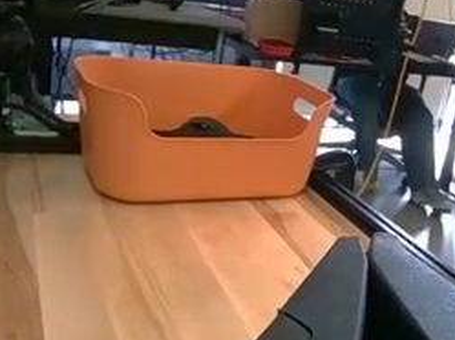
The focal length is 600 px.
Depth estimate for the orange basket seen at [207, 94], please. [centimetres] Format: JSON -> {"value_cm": 76.7}
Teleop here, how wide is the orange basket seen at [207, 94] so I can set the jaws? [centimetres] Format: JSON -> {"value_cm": 24.6}
